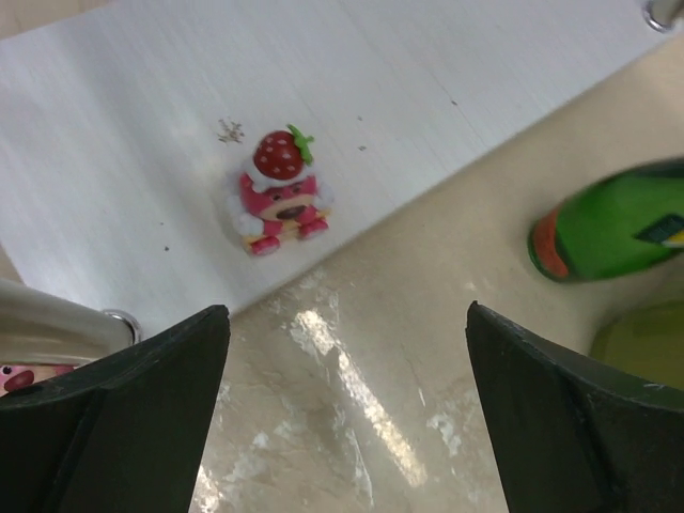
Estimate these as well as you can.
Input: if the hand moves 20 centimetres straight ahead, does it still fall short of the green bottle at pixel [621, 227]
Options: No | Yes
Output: No
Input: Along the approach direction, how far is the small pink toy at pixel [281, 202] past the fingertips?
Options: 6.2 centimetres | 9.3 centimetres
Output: 6.2 centimetres
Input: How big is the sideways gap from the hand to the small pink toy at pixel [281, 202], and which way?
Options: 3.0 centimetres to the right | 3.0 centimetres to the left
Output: 3.0 centimetres to the left
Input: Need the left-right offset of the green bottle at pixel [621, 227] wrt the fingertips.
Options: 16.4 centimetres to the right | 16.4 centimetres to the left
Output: 16.4 centimetres to the right
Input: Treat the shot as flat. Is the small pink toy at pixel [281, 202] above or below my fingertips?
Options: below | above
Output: above
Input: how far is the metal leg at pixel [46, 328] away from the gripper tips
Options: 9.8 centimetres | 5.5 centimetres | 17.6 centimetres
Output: 9.8 centimetres
